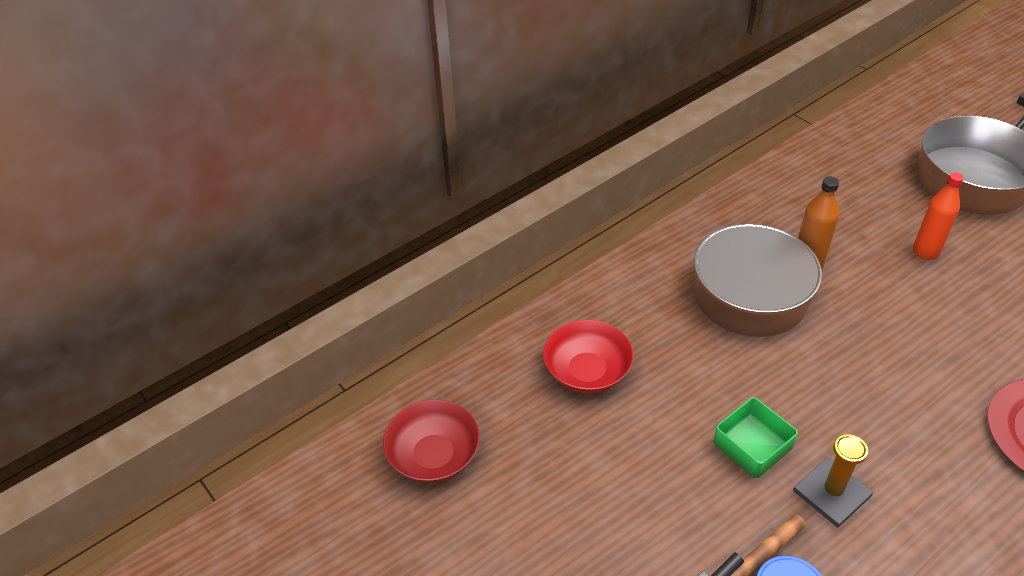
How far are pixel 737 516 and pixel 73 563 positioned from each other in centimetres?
195.1

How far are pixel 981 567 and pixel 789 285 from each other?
2.071 feet

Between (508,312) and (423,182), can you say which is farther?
(508,312)

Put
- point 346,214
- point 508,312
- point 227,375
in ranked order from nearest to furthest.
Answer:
point 227,375, point 346,214, point 508,312

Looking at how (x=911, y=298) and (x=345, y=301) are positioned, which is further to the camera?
(x=911, y=298)

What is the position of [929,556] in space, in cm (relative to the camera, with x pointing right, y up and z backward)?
(71.7, -46.1, -158.9)

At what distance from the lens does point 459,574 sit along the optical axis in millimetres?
1590

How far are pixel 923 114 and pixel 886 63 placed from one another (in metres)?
1.980

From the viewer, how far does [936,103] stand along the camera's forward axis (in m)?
2.483

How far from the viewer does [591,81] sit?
2273 mm

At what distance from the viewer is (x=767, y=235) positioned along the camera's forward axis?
2.021 m

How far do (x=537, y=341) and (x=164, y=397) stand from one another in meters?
1.627

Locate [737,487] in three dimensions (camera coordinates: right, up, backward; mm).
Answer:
(412, -365, -1692)

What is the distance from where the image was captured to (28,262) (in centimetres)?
156.0

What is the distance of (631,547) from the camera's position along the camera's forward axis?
1.615m

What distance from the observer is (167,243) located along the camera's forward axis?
172.3cm

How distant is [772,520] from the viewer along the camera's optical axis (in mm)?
1644

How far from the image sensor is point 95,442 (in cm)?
164.2

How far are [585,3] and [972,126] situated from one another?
1.031 metres

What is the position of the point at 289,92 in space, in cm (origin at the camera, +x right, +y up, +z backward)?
(-41.1, 36.1, -171.2)

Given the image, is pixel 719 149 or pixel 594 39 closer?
pixel 594 39

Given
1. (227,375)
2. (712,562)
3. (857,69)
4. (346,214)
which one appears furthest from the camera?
(857,69)

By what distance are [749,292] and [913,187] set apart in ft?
2.128
